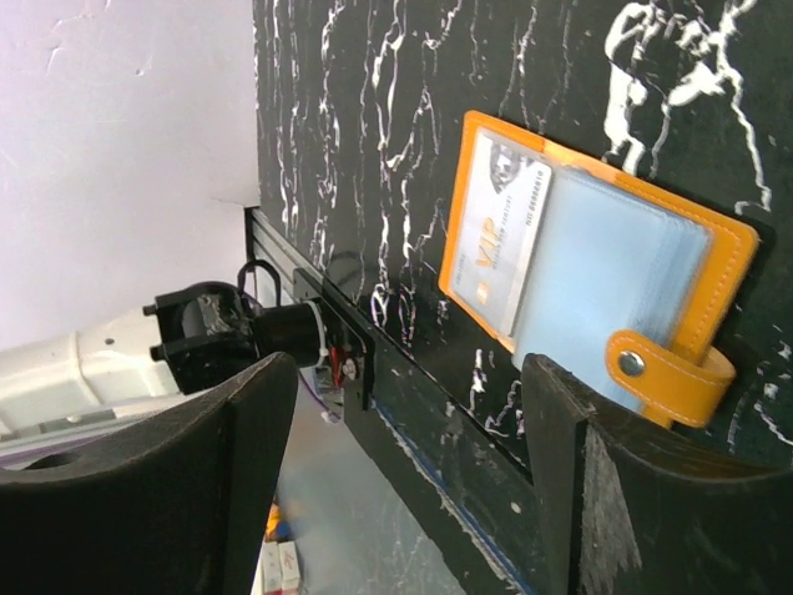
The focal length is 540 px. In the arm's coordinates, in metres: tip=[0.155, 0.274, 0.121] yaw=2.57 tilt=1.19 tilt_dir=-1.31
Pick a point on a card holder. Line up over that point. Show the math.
Card holder: pixel (629, 267)
Where the gripper would land: (614, 328)
Gap right in the image ≈ -0.004 m
Gap up in the image ≈ 0.020 m
Image right, in the arm's axes = (cos(yaw), sin(yaw)) = (cos(2.57), sin(2.57)) = (-0.841, 0.541)
Image up, in the arm's axes = (-sin(yaw), cos(yaw)) = (-0.541, -0.841)
Move = gap right × image right + gap up × image up = -0.004 × (-0.841, 0.541) + 0.020 × (-0.541, -0.841) = (-0.007, -0.019) m
New position = tip + move = (0.155, 0.274) + (-0.007, -0.019) = (0.148, 0.255) m
Length of the move = √((-0.007)² + (-0.019)²) = 0.02025 m
Lined up before the move (within 0.02 m)? 0.02025 ≥ 0.02, so no
